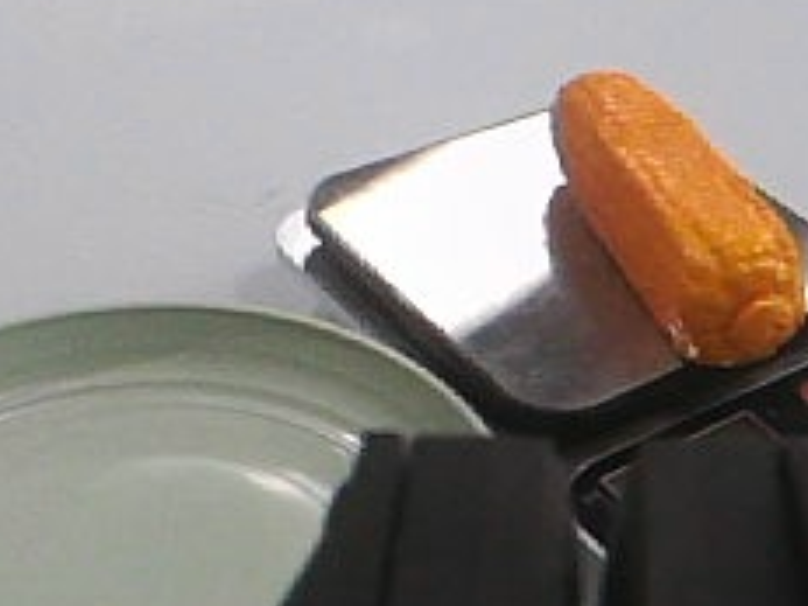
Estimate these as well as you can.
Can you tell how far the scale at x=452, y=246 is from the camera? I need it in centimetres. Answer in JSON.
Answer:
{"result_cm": 52.8}
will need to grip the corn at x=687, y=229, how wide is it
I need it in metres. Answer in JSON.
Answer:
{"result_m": 0.043}
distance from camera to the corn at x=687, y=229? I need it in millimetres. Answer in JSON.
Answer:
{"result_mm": 475}
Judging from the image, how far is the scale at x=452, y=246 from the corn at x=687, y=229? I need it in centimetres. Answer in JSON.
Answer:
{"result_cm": 8.8}
